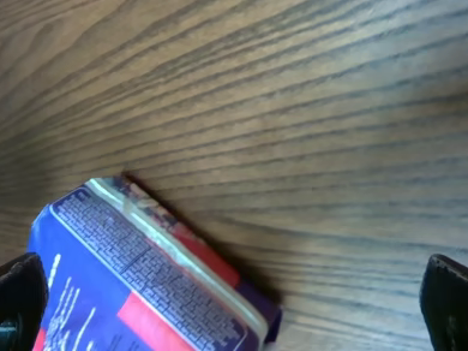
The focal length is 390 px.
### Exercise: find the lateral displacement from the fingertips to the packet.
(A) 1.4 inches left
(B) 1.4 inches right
(A)

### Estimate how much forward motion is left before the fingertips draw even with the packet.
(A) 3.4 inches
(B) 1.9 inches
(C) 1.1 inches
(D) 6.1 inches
(B)

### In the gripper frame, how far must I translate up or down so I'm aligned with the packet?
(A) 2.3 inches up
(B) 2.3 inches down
(B)

